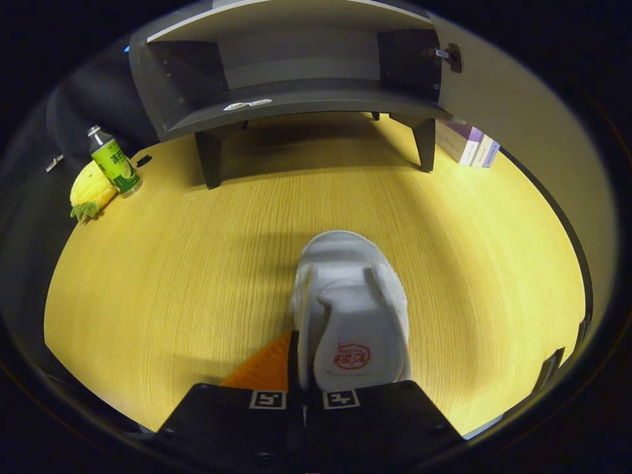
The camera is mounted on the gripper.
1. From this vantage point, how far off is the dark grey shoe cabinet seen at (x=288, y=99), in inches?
About 7.7 inches from the camera.
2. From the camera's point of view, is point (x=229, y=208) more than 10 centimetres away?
yes
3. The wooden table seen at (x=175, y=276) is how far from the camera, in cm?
Depth: 20.1 centimetres.
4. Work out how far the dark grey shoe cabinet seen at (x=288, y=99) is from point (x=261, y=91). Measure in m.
Somewhere around 0.099 metres.
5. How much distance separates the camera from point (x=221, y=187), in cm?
About 28.2 centimetres.
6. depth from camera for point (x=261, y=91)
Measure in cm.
24.4 centimetres from the camera.
